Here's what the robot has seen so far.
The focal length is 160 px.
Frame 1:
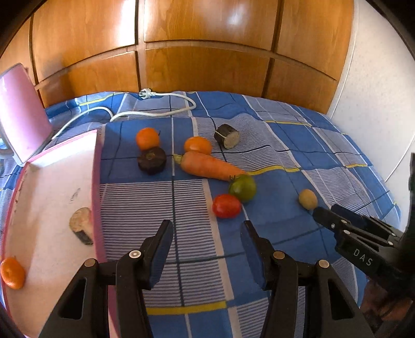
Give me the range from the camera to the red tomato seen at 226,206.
0.160 m.
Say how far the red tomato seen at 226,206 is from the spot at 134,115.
0.243 m.
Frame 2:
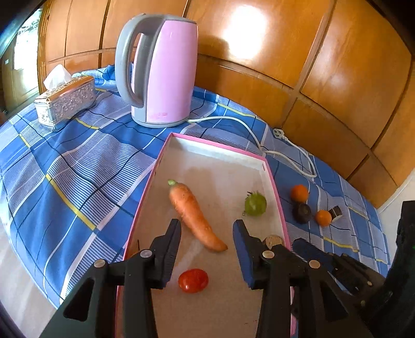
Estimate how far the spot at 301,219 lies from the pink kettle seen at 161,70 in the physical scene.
0.362 m.
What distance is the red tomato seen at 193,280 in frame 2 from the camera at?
0.129 m.
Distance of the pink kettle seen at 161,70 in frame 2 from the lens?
0.226 m.
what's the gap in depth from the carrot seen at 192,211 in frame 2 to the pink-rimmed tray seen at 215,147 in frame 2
0.099 m.
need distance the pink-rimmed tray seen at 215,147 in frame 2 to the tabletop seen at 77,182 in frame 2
0.237 m.
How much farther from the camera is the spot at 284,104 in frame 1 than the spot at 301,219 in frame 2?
0.194 m.
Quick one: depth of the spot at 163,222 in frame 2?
0.184 m.
